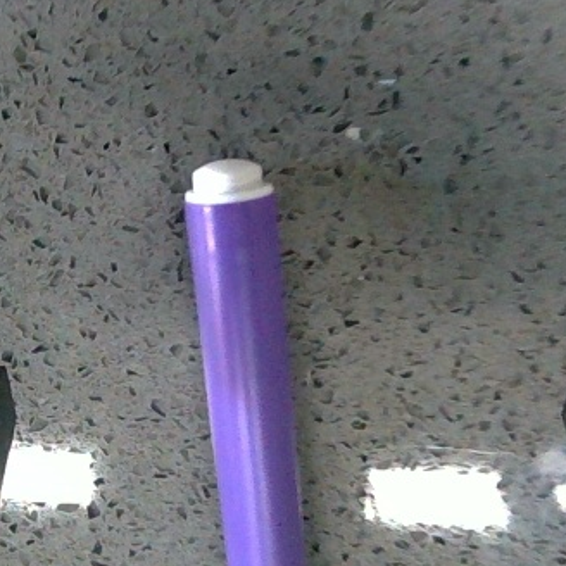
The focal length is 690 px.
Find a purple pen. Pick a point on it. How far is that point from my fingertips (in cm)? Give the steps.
Where the fingertips would meet: pixel (274, 389), depth ≈ 10.2 cm
Purple pen: pixel (232, 201), depth ≈ 11.4 cm
Forward = object depth - fingertip depth = 11.4 - 10.2 = 1.2 cm
Right of the fingertips ≈ -0.6 cm
Down from the fingertips ≈ -2.9 cm
Total distance = √(forward² + right² + down²) = √(1.2² + (-0.6)² + (-2.9)²) = 3.2 cm
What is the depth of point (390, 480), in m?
0.136
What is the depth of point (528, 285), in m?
0.127
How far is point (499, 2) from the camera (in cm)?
11.8
